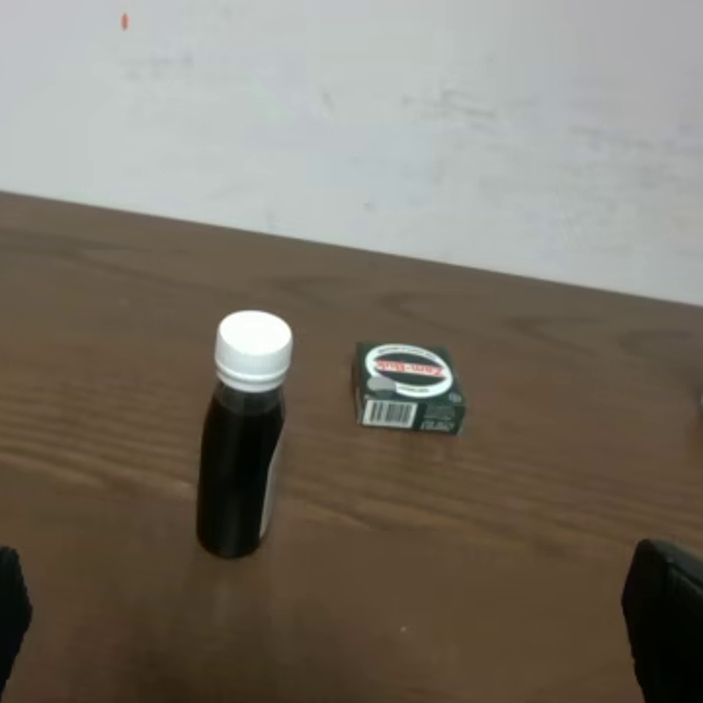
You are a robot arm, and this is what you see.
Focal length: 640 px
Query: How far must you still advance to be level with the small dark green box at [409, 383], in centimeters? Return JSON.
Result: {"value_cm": 26.8}
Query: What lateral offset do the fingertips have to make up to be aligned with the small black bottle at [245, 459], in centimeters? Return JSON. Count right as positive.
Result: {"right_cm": -2.7}
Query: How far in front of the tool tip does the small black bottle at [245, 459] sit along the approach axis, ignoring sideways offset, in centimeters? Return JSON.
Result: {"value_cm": 14.6}
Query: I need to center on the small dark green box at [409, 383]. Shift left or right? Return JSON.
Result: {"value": "right"}
